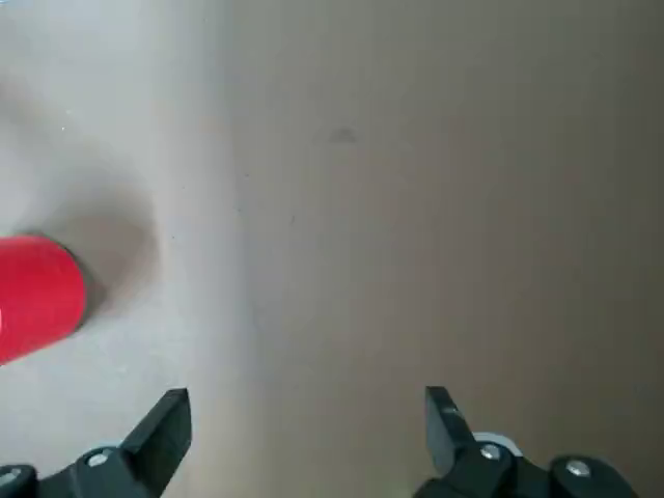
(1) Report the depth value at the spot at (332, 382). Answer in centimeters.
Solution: Maybe 64.9 centimeters.
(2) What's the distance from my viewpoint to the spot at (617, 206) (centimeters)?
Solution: It's about 60.9 centimeters away.
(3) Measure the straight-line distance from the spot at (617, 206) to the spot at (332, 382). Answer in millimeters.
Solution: Just about 520 millimeters.
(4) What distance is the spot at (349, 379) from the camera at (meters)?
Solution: It's about 0.648 meters away.
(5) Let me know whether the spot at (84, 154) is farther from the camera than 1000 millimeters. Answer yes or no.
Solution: No.
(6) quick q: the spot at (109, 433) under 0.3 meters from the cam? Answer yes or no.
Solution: No.
